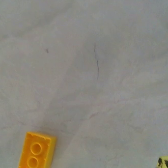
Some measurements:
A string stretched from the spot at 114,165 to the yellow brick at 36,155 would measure 8.6 cm.
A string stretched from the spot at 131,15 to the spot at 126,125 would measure 12.9 cm.
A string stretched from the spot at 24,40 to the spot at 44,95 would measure 8.2 cm.
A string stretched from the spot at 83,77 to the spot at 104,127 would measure 6.4 cm.
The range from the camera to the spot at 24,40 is 26.6 cm.
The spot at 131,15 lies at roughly 24.8 cm from the camera.
